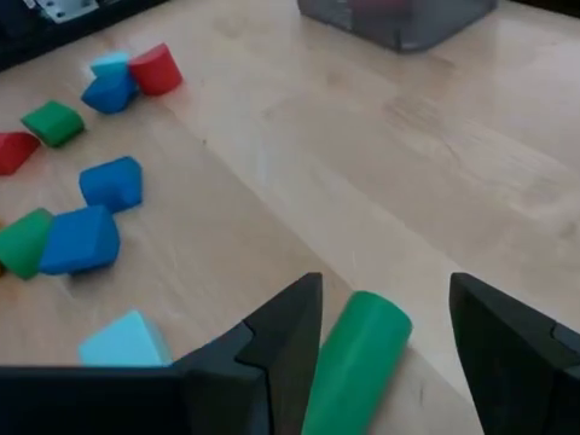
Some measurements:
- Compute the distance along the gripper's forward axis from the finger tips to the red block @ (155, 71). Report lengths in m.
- 0.256 m
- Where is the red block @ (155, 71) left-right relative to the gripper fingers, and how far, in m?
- 0.176 m to the left
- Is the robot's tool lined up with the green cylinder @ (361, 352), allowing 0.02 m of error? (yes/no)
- no
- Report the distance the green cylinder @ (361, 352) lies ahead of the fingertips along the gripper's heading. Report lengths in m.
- 0.023 m
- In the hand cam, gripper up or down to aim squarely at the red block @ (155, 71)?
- up
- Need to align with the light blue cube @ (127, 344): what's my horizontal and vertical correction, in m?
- 0.109 m to the left, 0.057 m down
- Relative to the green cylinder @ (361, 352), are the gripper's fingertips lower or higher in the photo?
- higher
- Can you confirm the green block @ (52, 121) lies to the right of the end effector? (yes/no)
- no
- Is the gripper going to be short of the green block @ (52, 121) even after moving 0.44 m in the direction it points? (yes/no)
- no
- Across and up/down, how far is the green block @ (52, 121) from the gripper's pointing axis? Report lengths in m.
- 0.241 m to the left, 0.021 m up
